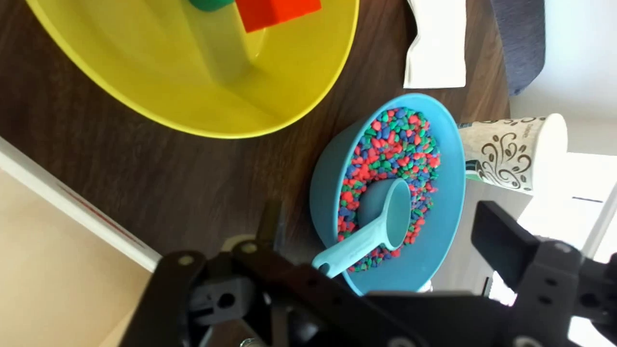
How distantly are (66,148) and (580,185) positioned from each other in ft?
5.506

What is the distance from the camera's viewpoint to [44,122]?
0.606 feet

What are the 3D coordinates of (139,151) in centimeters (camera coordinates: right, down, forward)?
(-10.5, -1.5, 21.6)

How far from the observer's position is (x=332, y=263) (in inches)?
9.09

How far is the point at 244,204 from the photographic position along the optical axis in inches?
10.60

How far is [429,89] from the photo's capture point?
0.401m

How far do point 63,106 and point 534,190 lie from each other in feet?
1.284

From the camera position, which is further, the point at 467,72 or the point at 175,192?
the point at 467,72

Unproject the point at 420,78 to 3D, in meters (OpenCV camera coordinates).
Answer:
(0.117, -0.104, 0.379)

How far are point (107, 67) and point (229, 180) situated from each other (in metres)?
0.117

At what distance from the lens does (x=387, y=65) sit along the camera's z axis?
1.149ft

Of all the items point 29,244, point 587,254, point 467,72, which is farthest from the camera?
point 587,254

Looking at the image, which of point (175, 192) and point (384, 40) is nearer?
point (175, 192)

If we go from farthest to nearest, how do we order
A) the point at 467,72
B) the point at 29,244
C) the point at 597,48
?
the point at 597,48, the point at 467,72, the point at 29,244

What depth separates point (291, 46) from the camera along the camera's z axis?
9.49 inches

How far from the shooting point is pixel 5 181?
0.179m

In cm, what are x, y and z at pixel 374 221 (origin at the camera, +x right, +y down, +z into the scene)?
(4.8, 3.5, 26.7)

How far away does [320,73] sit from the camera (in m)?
0.225

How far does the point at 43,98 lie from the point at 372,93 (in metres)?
0.257

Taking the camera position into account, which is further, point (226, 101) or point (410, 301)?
point (226, 101)

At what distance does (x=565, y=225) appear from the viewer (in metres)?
1.313

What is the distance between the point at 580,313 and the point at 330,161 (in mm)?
175

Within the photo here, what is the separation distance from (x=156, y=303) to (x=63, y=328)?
0.167m
